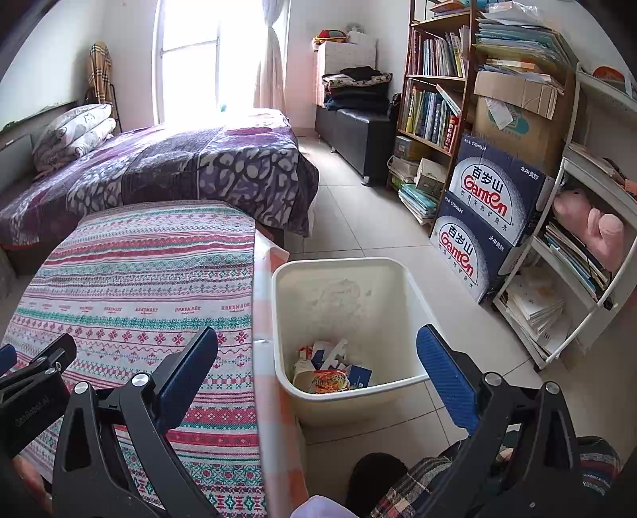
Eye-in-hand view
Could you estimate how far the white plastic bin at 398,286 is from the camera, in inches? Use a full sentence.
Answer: Seen from the camera, the white plastic bin at 398,286 lies at a depth of 16.0 inches.
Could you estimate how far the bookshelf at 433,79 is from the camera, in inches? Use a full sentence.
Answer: Seen from the camera, the bookshelf at 433,79 lies at a depth of 29.3 inches.
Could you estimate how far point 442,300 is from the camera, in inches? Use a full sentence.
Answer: Seen from the camera, point 442,300 lies at a depth of 27.6 inches.
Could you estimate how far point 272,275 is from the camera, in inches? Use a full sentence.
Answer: Seen from the camera, point 272,275 lies at a depth of 14.7 inches.
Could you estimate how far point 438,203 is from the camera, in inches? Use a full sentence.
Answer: Seen from the camera, point 438,203 lies at a depth of 35.5 inches.
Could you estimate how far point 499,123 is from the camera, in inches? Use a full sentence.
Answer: Seen from the camera, point 499,123 lies at a depth of 20.0 inches.
